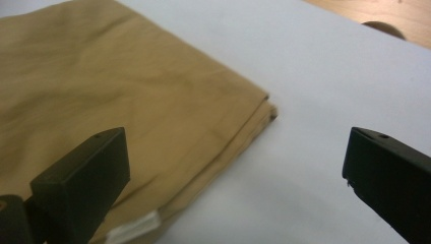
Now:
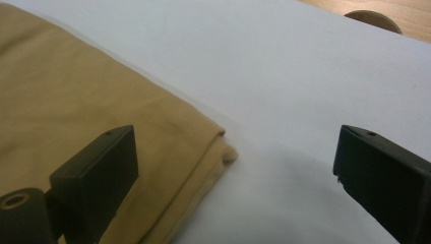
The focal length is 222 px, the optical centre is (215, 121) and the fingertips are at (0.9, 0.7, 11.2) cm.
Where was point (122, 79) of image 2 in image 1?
[192, 55]
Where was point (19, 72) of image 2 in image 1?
[117, 44]
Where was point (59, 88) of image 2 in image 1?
[145, 58]
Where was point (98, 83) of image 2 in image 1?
[174, 57]
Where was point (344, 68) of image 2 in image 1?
[358, 62]
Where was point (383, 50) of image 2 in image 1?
[391, 51]
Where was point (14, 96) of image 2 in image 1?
[114, 60]
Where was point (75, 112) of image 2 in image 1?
[159, 75]
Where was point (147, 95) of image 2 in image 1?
[213, 66]
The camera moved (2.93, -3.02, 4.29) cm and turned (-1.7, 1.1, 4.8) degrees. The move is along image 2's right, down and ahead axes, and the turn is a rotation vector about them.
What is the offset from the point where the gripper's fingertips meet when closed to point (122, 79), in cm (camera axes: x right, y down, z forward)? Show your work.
Match in image 1: (192, 55)
Lens distortion: small
With the camera's turn undone = (192, 55) rotated by (1.7, -1.1, -4.8) degrees = (182, 50)
Shift in x = 182 - 122 = 60 px
Pixels from centre = 182 - 215 = -33 px
Depth = (focal length * move right - pixels from centre * move ahead) / shift = (222 * 2.93 - (-33) * 4.29) / 60 = (650.46 - (-141.57)) / 60 = 792.03 / 60 = 13.2 cm
Right of the camera = (x - centre x) * depth / focal length = (122 - 215) * 13.2 / 222 = -5.5 cm
Down from the camera = (y - centre y) * depth / focal length = (79 - 121) * 13.2 / 222 = -2.5 cm
From the fingertips = (right, down, depth) - fingertips = (-5.5, -2.5, 13.2) - (0.9, 0.7, 11.2) = (-6.4, -3.2, 2.0) cm
Would closing now pinch that exact spot? no
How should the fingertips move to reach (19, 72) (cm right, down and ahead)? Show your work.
Match in image 1: (117, 44)
Lens distortion: small
With the camera's turn undone = (117, 44) rotated by (1.7, -1.1, -4.8) degrees = (104, 45)
Shift in x = 104 - 19 = 85 px
Pixels from centre = 104 - 215 = -111 px
Depth = (focal length * move right - pixels from centre * move ahead) / shift = (222 * 2.93 - (-111) * 4.29) / 85 = (650.46 - (-476.19)) / 85 = 1126.65 / 85 = 13.3 cm
Right of the camera = (x - centre x) * depth / focal length = (19 - 215) * 13.3 / 222 = -11.7 cm
Down from the camera = (y - centre y) * depth / focal length = (72 - 121) * 13.3 / 222 = -2.9 cm
From the fingertips = (right, down, depth) - fingertips = (-11.7, -2.9, 13.3) - (0.9, 0.7, 11.2) = (-12.6, -3.6, 2.1) cm
Would closing now pinch that exact spot? no
